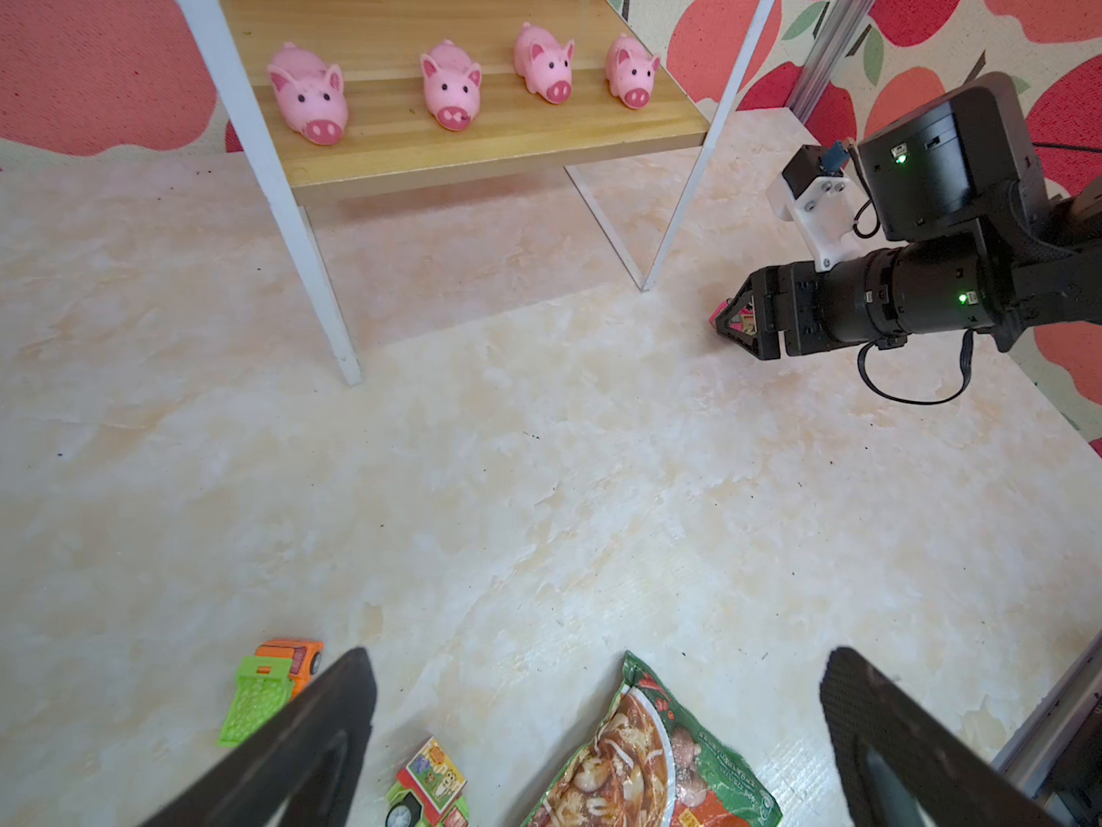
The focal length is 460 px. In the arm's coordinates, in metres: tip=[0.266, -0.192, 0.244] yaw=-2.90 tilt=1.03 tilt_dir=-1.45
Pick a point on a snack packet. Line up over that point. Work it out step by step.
Snack packet: pixel (655, 773)
Where the gripper would land: (521, 695)
Gap right in the picture ≈ 0.081 m
Gap up in the picture ≈ -0.038 m
Picture right, in the arm's axes = (cos(yaw), sin(yaw)) = (cos(-2.90), sin(-2.90)) = (-0.971, -0.239)
Picture up, in the arm's axes = (-sin(yaw), cos(yaw)) = (0.239, -0.971)
Move = gap right * picture right + gap up * picture up = 0.081 * (-0.971, -0.239) + (-0.038) * (0.239, -0.971) = (-0.088, 0.018) m
Goal = tip + move = (0.266, -0.192) + (-0.088, 0.018) = (0.178, -0.174) m
Distance to move = sqrt((-0.088)^2 + 0.018^2) = 0.090 m
Already lined up (within 0.02 m)? 0.090 >= 0.02, so no
